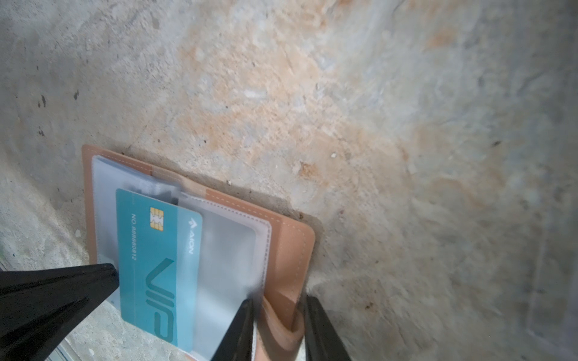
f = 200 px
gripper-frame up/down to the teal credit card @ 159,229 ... Up by 17 mm
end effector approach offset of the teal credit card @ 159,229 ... 32 mm
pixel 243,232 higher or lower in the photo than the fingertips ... Higher
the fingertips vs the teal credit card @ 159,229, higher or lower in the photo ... Lower
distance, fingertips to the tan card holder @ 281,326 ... 9 mm
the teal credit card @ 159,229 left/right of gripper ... Left
